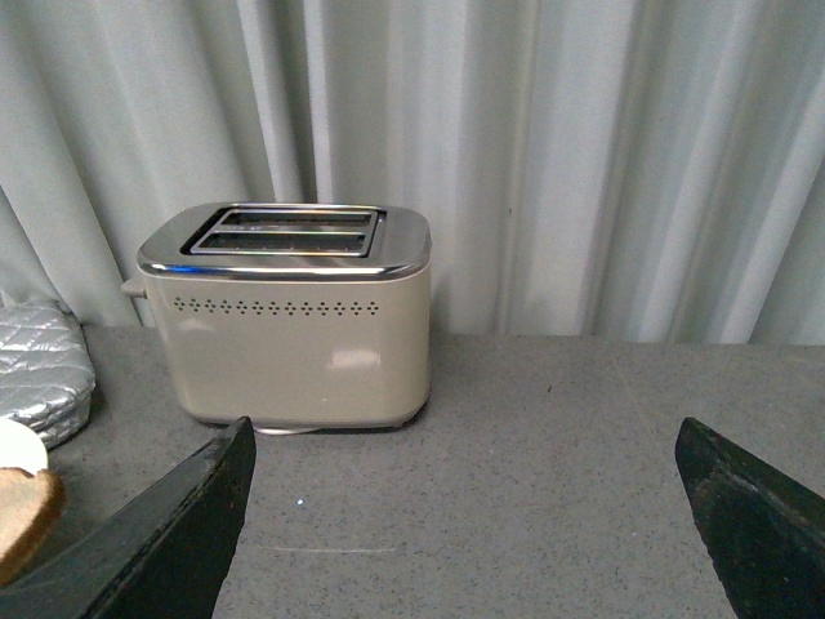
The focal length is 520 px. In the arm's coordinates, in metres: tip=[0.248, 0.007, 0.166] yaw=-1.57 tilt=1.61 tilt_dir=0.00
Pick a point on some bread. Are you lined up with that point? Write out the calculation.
Bread: pixel (32, 499)
Spot straight below the gripper: below the picture
Offset right in the picture ≈ -0.272 m
Offset up in the picture ≈ 0.168 m
Picture right, in the arm's axes = (cos(yaw), sin(yaw)) = (cos(-1.57), sin(-1.57)) = (0.001, -1.000)
Picture up, in the arm's axes = (-sin(yaw), cos(yaw)) = (1.000, 0.001)
Move = offset right × picture right + offset up × picture up = -0.272 × (0.001, -1.000) + 0.168 × (1.000, 0.001) = (0.168, 0.272) m
New position = tip + move = (0.248, 0.007) + (0.168, 0.272) = (0.416, 0.279) m
Distance to move = √(0.168² + 0.272²) = 0.320 m
Lined up (within 0.02 m)? 0.320 ≥ 0.02, so no
